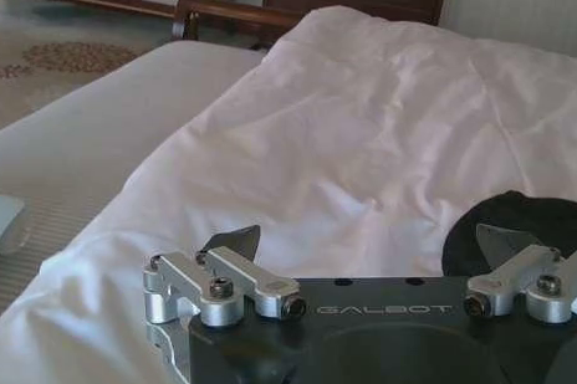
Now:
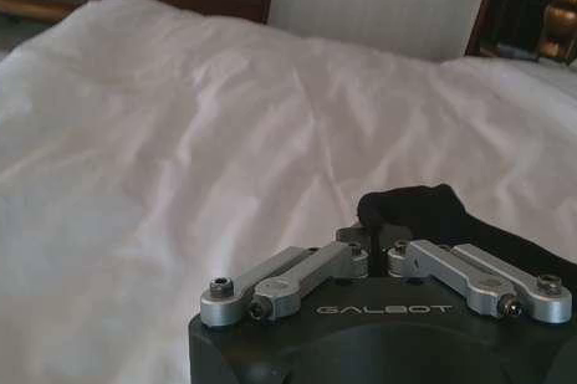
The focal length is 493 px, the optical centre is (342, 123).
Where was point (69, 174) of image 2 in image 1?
[334, 105]
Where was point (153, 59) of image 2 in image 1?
[362, 49]
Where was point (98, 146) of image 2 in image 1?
[345, 94]
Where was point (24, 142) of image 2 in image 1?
[306, 87]
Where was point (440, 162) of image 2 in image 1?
out of view
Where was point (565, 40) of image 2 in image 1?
out of view
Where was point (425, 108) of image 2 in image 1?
out of view
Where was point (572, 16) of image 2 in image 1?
out of view
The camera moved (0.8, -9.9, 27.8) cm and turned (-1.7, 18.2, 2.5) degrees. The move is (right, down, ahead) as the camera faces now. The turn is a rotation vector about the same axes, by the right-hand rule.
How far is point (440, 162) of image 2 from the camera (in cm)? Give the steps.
Same point in image 1: out of view, so can't triangulate
Depth by eye: about 77.1 cm
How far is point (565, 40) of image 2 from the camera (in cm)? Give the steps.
Same point in image 1: out of view, so can't triangulate
Depth by eye: about 234.5 cm
